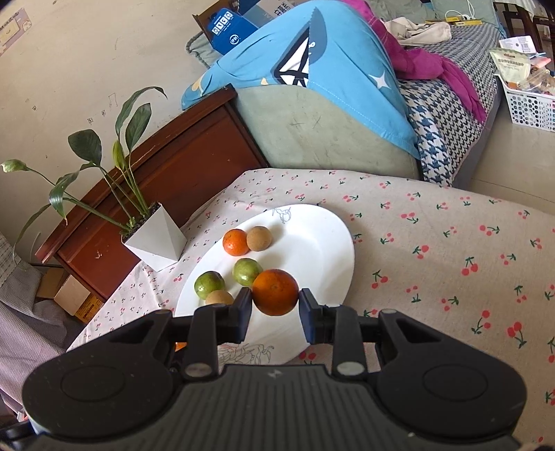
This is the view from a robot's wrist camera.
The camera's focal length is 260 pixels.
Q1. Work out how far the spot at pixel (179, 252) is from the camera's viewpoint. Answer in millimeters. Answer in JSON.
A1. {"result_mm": 409}

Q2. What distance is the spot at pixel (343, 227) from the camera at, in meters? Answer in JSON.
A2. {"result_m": 0.23}

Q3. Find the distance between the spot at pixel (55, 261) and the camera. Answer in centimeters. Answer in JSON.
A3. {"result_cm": 64}

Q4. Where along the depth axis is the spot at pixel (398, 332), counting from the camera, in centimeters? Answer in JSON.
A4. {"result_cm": 7}

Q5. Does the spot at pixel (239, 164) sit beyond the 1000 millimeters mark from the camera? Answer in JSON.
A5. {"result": false}

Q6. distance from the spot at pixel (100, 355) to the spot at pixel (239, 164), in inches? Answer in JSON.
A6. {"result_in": 19}

